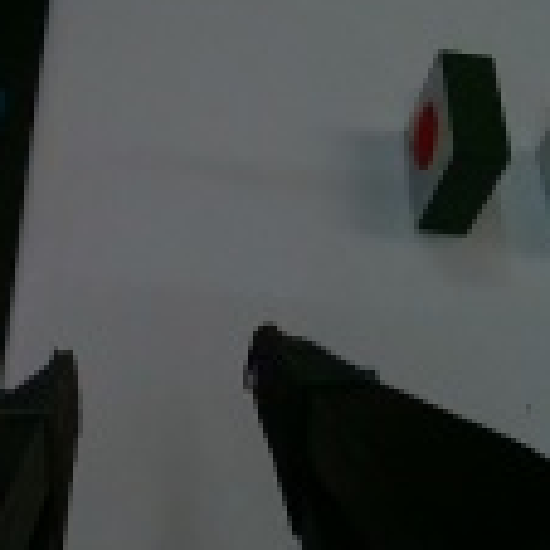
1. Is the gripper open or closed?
The gripper is open, with a wide gap between its fingers.
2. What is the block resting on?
The block is on a pale, flat surface.
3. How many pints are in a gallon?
There are eight pints in a gallon.
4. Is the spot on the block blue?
No, the spot is red.
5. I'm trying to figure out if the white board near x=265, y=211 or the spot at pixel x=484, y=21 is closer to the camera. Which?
white board near x=265, y=211
